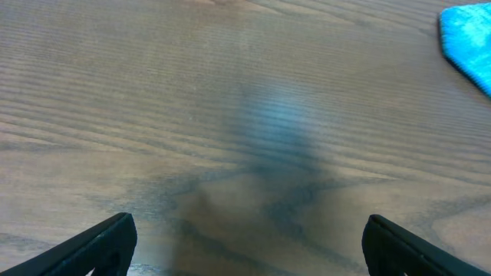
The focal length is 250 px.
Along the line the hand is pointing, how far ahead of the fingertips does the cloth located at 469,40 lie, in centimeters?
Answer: About 23 cm, forward only.
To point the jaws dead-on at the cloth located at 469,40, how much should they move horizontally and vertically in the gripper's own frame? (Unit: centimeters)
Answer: It's 25 cm right and 5 cm up.
